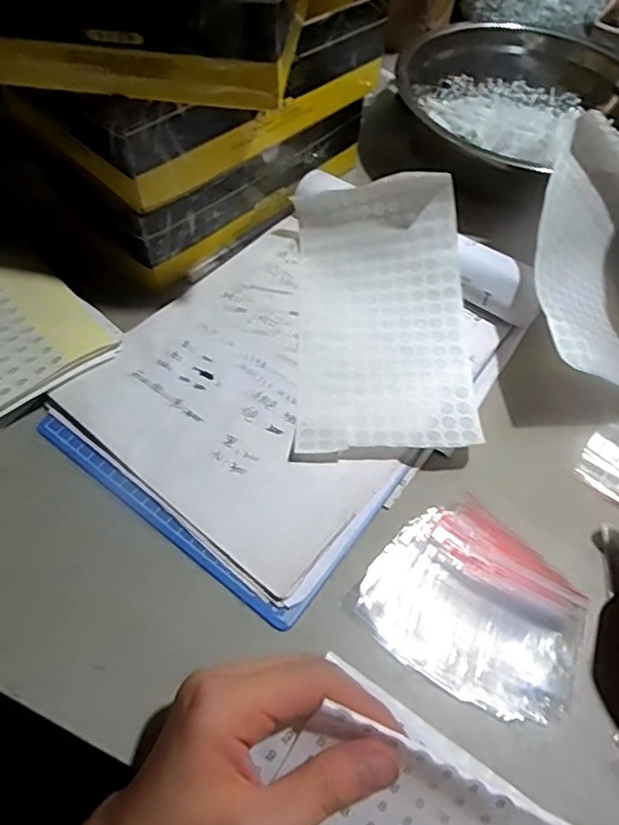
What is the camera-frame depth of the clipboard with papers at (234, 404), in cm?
39.0
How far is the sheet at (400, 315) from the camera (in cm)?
40.7
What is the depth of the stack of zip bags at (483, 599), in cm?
32.3
